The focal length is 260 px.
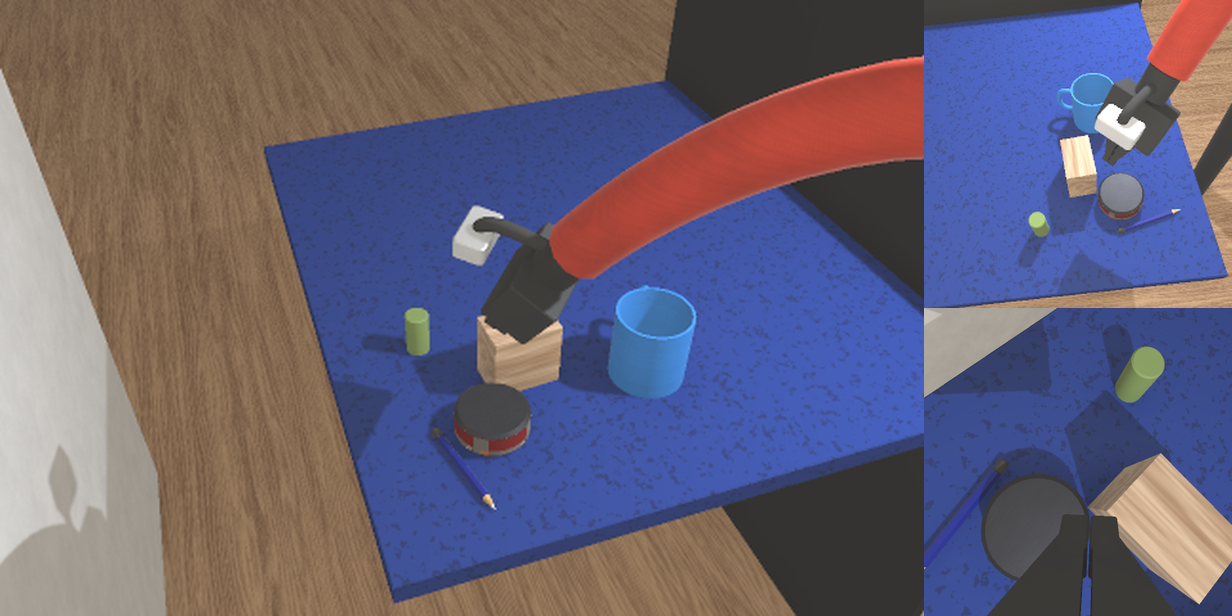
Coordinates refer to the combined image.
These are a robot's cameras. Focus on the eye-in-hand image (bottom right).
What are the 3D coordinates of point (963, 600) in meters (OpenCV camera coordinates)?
(-0.096, 0.116, 0.219)

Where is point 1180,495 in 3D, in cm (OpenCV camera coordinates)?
(6.8, 2.2, 16.6)

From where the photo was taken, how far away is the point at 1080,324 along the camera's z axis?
26.7 cm

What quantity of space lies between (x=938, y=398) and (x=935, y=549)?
0.439 ft

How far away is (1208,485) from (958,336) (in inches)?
29.40

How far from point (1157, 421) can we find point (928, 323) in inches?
24.84

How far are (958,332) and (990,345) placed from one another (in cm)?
14.1

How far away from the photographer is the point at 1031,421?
9.73 inches

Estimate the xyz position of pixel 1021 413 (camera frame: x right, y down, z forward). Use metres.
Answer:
(-0.054, -0.046, 0.247)

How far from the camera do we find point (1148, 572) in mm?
239

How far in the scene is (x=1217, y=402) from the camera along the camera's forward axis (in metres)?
0.273

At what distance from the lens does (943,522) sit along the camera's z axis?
8.90 inches

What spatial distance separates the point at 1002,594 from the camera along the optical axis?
8.77 inches

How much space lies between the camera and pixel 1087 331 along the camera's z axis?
0.877ft

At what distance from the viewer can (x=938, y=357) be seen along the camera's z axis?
728 millimetres

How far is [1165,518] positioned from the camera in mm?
163
